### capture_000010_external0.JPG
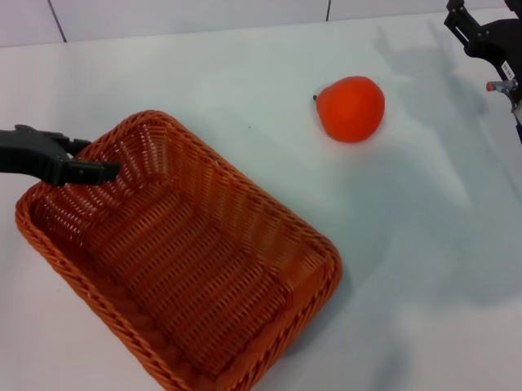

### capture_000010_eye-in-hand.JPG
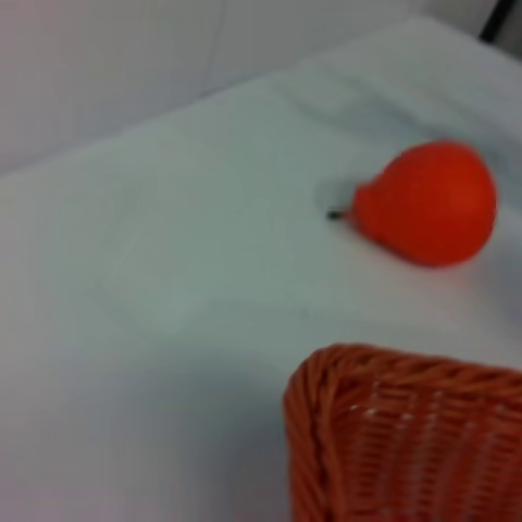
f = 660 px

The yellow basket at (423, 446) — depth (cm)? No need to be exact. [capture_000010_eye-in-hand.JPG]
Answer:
31
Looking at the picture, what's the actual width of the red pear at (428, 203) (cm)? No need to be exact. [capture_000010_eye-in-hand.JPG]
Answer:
8
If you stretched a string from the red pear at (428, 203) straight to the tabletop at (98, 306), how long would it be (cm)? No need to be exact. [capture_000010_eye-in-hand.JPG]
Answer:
22
